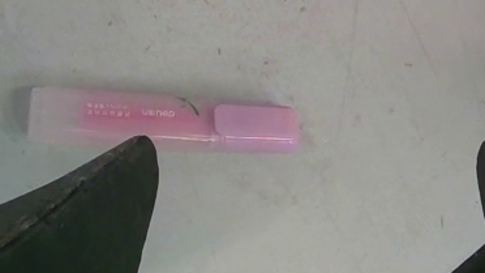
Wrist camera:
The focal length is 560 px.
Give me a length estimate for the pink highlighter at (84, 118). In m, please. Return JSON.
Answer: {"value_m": 0.115}
